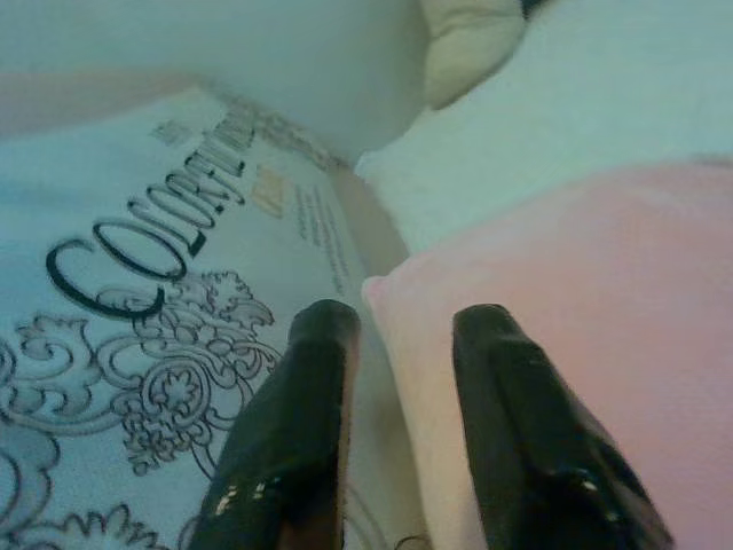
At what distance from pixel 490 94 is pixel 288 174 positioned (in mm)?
442

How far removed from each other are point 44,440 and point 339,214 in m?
0.530

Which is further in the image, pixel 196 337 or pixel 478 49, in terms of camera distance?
pixel 478 49

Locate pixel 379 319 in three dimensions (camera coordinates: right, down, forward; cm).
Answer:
(0.6, 2.7, 29.4)

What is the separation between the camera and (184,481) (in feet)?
0.551

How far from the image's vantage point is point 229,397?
214 mm

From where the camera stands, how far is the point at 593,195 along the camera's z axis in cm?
27.2

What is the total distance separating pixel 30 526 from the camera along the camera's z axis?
13.0 cm

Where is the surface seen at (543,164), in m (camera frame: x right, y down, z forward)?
(0.216, -0.139, 0.578)

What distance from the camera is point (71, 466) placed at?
14.9 cm

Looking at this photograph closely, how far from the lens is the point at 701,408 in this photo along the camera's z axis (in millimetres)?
147

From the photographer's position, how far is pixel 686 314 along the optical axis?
0.178 m

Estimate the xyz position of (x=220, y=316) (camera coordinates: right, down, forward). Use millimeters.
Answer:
(-83, 23, 261)

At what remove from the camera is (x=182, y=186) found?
377 mm

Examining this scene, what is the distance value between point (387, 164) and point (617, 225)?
0.800 m

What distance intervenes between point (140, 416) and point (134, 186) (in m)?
0.203

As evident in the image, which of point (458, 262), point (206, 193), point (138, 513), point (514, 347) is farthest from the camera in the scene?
point (206, 193)

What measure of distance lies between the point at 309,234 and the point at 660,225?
1.088ft

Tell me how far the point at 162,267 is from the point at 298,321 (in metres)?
0.198

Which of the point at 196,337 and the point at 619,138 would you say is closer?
the point at 196,337

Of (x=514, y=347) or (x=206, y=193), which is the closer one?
(x=514, y=347)

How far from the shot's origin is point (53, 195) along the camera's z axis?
26.0cm

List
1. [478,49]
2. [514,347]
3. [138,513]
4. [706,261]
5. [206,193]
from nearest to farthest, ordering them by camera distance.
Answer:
[514,347] < [138,513] < [706,261] < [206,193] < [478,49]
